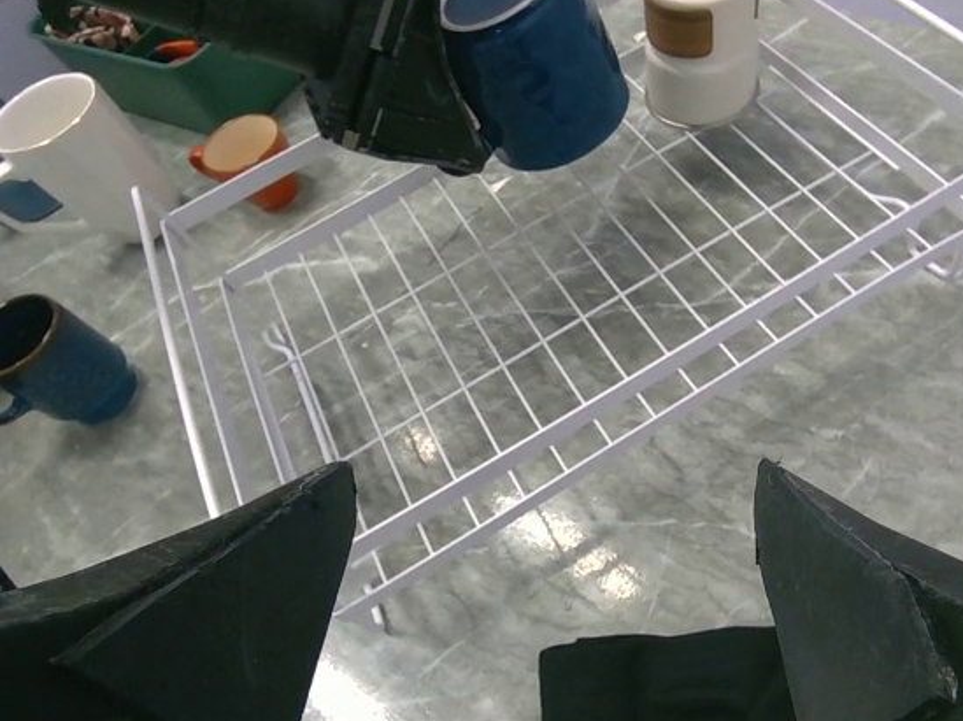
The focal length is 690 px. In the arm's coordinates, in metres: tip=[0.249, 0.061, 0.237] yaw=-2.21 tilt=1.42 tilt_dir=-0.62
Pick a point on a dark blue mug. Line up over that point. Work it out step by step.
Dark blue mug: at (532, 55)
Spot straight below the gripper: (649, 660)
Gap right in the image ≈ -0.029 m
Gap up in the image ≈ 0.255 m
Image right, in the arm's axes = (cos(yaw), sin(yaw)) = (cos(-2.21), sin(-2.21)) = (-0.597, -0.803)
Image up, in the arm's axes = (-sin(yaw), cos(yaw)) = (0.803, -0.597)
Move = gap right × image right + gap up × image up = -0.029 × (-0.597, -0.803) + 0.255 × (0.803, -0.597) = (0.222, -0.129) m
Goal = tip + move = (0.249, 0.061) + (0.222, -0.129) = (0.471, -0.068) m
Distance to move = √(0.222² + (-0.129)²) = 0.257 m
Lined up before moving (within 0.02 m)? 0.257 ≥ 0.02, so no
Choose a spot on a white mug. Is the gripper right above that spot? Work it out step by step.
White mug: at (704, 28)
Spot straight below the gripper: (649, 660)
Gap right in the image ≈ 0.060 m
Gap up in the image ≈ 0.323 m
Image right, in the arm's axes = (cos(yaw), sin(yaw)) = (cos(-2.21), sin(-2.21)) = (-0.597, -0.803)
Image up, in the arm's axes = (-sin(yaw), cos(yaw)) = (0.803, -0.597)
Move = gap right × image right + gap up × image up = 0.060 × (-0.597, -0.803) + 0.323 × (0.803, -0.597) = (0.224, -0.241) m
Goal = tip + move = (0.249, 0.061) + (0.224, -0.241) = (0.473, -0.180) m
Distance to move = √(0.224² + (-0.241)²) = 0.329 m
Lined up (within 0.02 m)? 0.329 ≥ 0.02, so no
